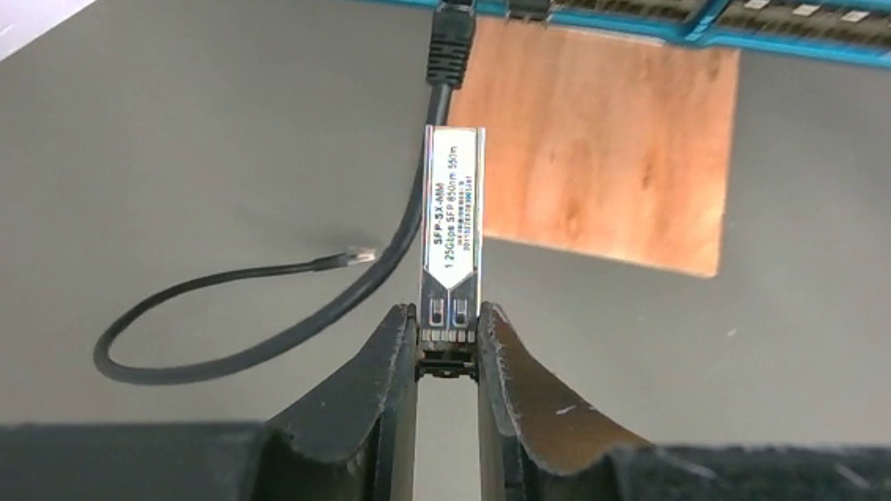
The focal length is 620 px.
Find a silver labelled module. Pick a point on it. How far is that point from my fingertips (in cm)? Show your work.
Where the fingertips would meet: at (447, 319), depth ≈ 14.9 cm
Silver labelled module: at (454, 148), depth ≈ 13.9 cm
Forward = object depth - fingertip depth = 13.9 - 14.9 = -1.0 cm
Right of the fingertips ≈ 0.2 cm
Down from the fingertips ≈ -4.0 cm
Distance = sqrt(forward^2 + right^2 + down^2) = sqrt((-1.0)^2 + 0.2^2 + (-4.0)^2) = 4.1 cm
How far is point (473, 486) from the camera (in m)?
0.426
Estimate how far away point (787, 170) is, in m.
0.469
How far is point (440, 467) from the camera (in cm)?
42.8
